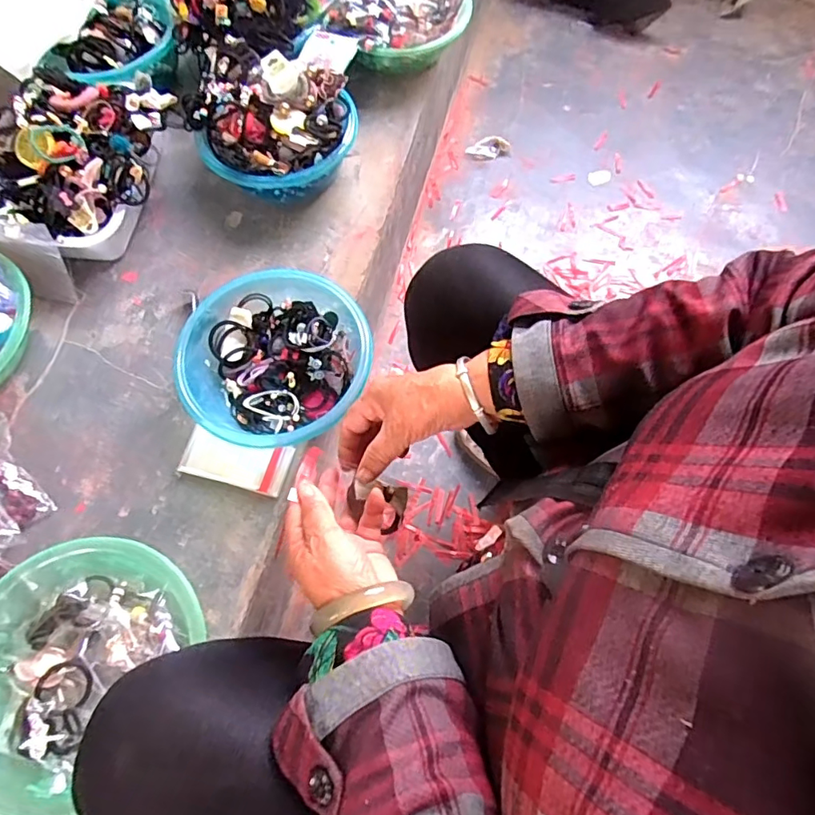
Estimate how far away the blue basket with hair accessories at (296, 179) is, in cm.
76.1
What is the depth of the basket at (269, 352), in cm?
64.9
